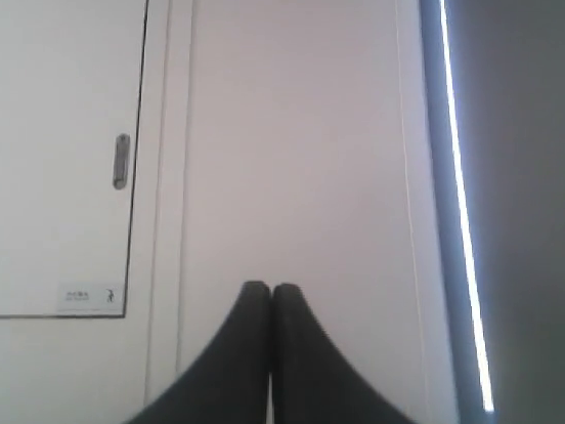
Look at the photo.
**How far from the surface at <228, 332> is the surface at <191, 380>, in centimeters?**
1.6cm

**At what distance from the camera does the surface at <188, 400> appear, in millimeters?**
71mm

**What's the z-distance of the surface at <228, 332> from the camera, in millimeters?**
92mm

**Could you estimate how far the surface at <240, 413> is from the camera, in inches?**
2.7in

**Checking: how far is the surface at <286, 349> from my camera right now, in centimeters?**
9.1cm

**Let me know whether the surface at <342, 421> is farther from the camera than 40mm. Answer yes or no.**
Yes

